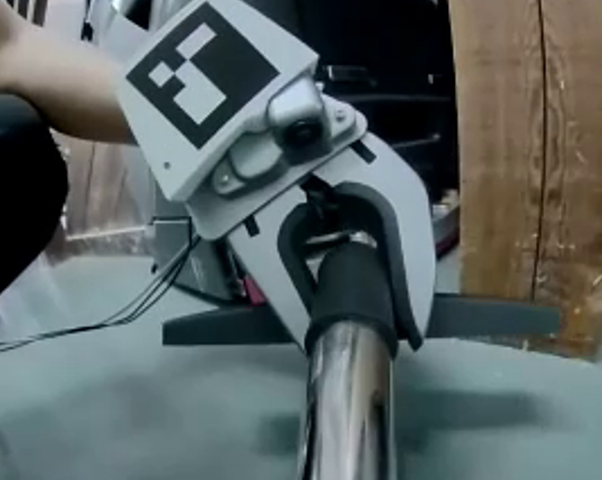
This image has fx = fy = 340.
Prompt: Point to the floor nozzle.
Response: (490,318)

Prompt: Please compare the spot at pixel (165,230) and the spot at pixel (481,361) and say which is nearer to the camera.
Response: the spot at pixel (481,361)

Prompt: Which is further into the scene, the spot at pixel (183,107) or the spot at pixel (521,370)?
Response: the spot at pixel (521,370)

